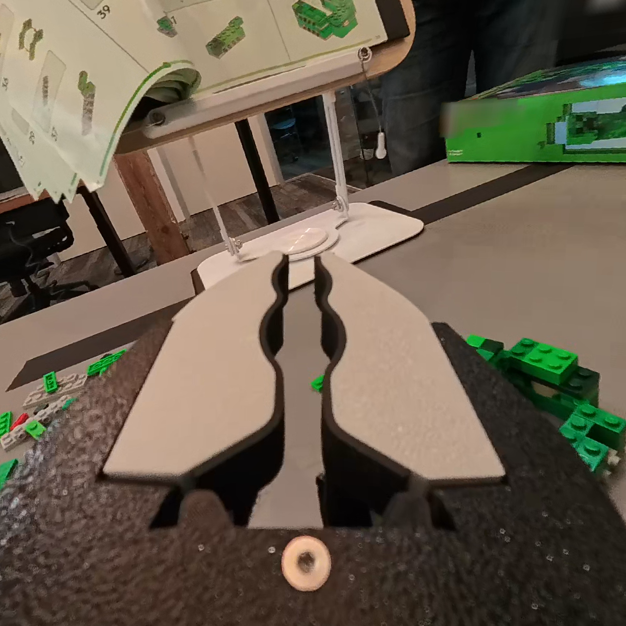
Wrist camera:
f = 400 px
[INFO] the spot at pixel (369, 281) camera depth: 11 cm.
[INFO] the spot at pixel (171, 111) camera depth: 31 cm.
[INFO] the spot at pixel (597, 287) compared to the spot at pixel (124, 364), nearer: The spot at pixel (124, 364).
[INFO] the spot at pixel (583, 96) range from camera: 40 cm.
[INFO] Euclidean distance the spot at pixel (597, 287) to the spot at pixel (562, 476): 24 cm.
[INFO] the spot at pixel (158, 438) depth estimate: 7 cm.
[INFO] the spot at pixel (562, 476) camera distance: 7 cm.
